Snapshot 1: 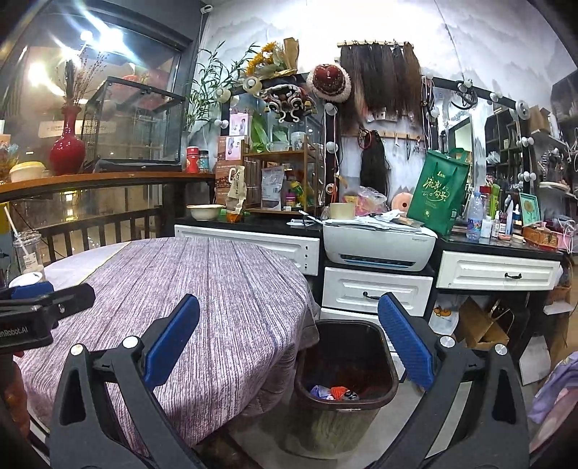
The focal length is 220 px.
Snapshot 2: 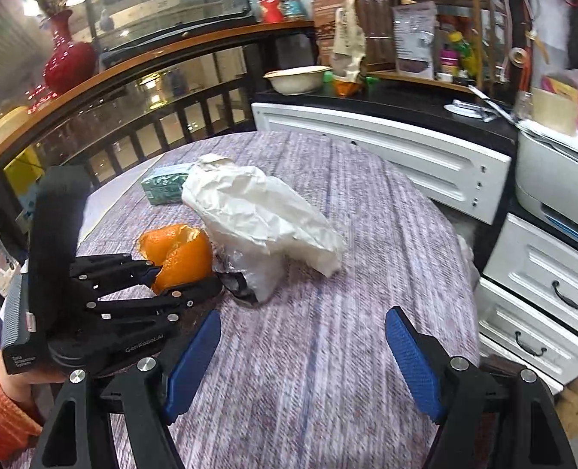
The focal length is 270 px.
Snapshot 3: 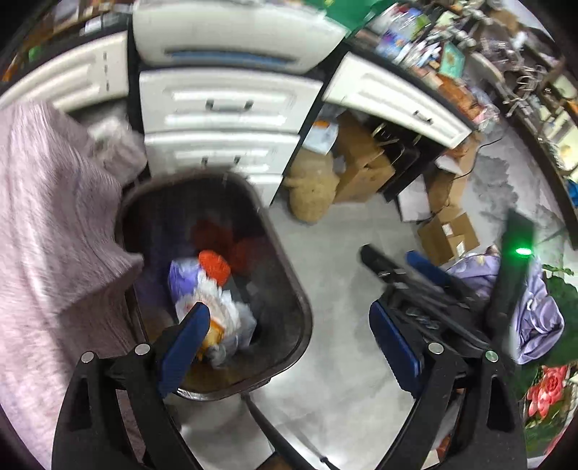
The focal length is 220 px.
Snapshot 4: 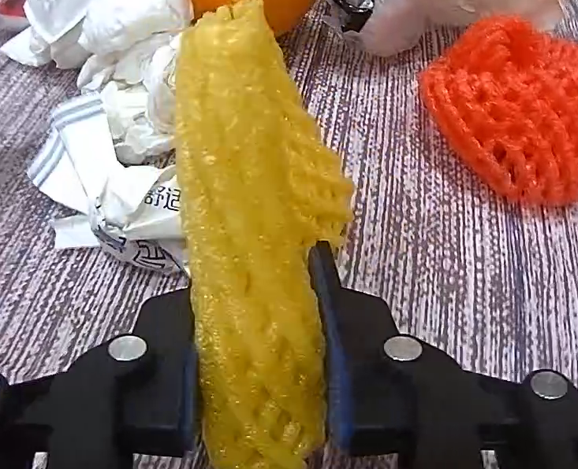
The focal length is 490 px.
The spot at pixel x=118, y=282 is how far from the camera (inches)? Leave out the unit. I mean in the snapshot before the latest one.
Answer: 5.4
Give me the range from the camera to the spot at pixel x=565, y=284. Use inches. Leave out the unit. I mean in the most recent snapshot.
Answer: 5.6
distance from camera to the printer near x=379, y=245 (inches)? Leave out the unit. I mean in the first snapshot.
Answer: 28.0
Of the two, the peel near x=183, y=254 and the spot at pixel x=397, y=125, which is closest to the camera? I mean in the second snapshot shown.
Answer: peel near x=183, y=254
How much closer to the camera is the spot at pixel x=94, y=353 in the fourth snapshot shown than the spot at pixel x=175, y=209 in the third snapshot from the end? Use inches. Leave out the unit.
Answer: 11.0
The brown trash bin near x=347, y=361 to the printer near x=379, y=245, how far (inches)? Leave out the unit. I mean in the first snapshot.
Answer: 15.5
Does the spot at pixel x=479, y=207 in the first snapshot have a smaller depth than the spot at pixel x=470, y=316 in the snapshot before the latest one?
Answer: no
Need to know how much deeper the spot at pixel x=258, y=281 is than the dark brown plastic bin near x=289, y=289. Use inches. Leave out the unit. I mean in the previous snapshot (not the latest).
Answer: 3.6
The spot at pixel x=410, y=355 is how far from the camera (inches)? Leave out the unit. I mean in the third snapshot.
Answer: 2.7
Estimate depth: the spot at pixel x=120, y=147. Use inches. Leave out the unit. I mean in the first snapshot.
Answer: 35.2
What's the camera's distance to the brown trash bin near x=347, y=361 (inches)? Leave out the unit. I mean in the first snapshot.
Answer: 22.9
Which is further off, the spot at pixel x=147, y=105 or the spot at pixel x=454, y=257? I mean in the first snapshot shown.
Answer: spot at pixel x=147, y=105
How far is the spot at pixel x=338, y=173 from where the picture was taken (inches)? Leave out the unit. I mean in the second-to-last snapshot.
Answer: 38.3
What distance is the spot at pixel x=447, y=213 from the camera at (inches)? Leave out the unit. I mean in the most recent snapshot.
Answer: 6.4
